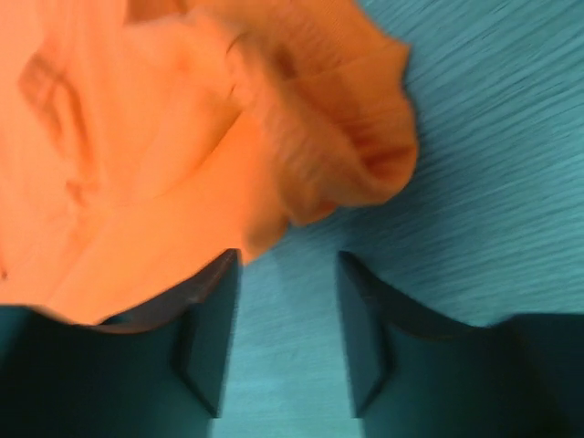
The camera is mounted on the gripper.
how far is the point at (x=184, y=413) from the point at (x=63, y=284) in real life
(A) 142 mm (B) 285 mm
(B) 285 mm
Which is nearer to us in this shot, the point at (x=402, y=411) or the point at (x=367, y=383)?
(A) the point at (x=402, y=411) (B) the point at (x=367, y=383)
(A) the point at (x=402, y=411)
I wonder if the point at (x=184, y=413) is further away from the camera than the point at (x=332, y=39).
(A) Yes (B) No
(B) No
